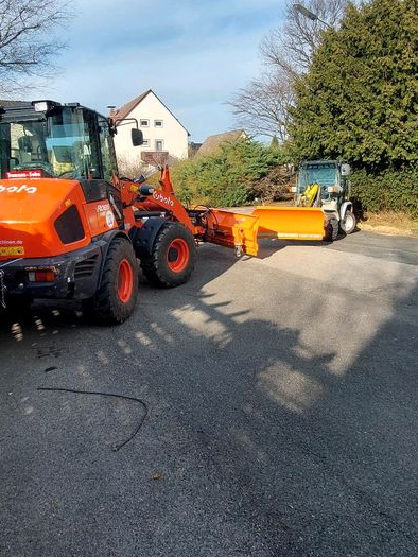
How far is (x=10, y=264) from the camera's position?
4248mm

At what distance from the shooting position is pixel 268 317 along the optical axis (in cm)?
562

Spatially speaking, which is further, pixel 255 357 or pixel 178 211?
pixel 178 211

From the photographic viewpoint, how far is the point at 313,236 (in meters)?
10.3

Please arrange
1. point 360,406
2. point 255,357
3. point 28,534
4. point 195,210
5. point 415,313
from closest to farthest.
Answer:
point 28,534 < point 360,406 < point 255,357 < point 415,313 < point 195,210

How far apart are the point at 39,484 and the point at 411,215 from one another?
46.6 feet

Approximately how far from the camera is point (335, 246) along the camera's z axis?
1074 cm

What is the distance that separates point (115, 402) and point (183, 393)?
0.54 metres

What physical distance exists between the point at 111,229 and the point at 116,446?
3.01 metres

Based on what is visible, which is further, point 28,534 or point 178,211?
point 178,211

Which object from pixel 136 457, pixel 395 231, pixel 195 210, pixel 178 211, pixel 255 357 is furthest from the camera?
pixel 395 231

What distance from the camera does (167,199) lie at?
24.5 feet

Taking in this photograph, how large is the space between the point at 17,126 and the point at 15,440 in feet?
12.0

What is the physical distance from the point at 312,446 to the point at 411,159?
515 inches

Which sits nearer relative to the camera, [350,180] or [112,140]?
[112,140]

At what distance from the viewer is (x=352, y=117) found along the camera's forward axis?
1423 cm

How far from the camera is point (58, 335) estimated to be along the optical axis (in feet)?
16.6

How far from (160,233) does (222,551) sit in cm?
488

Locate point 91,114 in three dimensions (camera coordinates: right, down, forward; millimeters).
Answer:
(-1490, -2101, 5509)

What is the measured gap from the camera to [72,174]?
525 cm

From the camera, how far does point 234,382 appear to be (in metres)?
3.97

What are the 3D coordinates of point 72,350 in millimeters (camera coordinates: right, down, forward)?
(-1382, 694, 4680)

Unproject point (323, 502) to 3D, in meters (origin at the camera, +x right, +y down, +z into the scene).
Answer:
(0.60, 1.16, 2.61)
